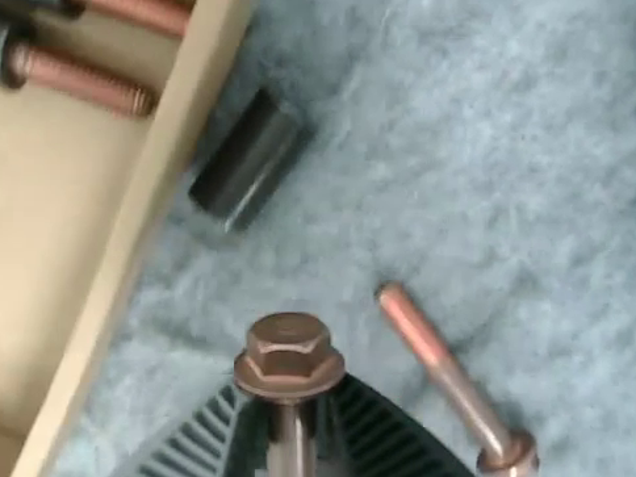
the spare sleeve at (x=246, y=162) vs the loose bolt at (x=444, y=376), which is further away The loose bolt is deeper.
